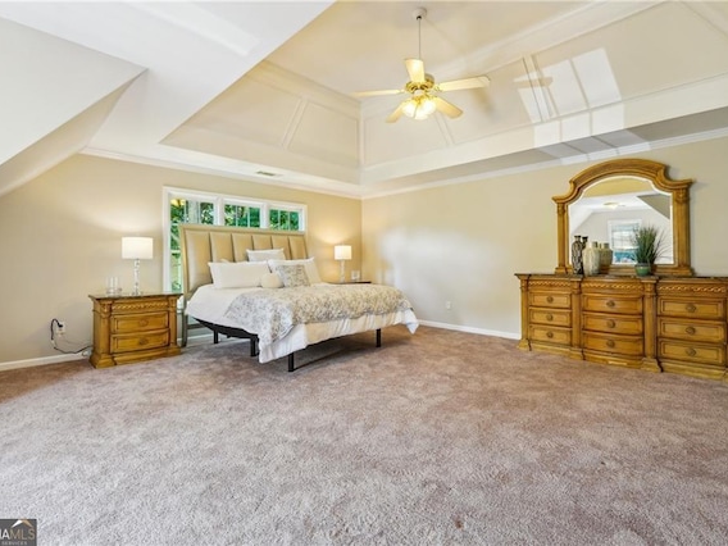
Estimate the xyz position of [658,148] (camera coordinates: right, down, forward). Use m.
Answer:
(3.32, -1.41, 4.02)

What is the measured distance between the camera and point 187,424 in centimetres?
243

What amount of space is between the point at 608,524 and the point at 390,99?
16.1 feet

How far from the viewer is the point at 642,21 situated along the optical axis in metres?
3.03

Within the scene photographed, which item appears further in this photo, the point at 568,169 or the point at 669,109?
the point at 568,169

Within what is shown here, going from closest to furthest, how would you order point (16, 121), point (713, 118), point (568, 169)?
1. point (16, 121)
2. point (713, 118)
3. point (568, 169)

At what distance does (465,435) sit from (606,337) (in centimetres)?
261

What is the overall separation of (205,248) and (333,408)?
3301 millimetres

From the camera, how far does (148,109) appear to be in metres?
3.27

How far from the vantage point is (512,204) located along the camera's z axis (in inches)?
205

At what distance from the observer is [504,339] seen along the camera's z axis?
16.9 ft

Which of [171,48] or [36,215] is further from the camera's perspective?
[36,215]

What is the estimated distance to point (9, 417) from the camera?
2531mm

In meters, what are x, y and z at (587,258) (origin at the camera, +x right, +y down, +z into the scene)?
(2.64, -0.17, 4.21)

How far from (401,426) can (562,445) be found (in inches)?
38.0

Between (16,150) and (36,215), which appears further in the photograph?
(36,215)

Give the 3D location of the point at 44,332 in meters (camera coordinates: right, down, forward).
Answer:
(-3.50, 0.65, 3.92)

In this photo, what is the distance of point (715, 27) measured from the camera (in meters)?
2.89

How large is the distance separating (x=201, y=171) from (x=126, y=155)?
3.00ft

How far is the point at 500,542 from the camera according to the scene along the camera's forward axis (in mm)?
1385

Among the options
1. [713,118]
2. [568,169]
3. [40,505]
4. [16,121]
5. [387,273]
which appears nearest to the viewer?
[40,505]

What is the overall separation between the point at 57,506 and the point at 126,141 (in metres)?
3.73

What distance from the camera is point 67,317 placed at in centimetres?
407
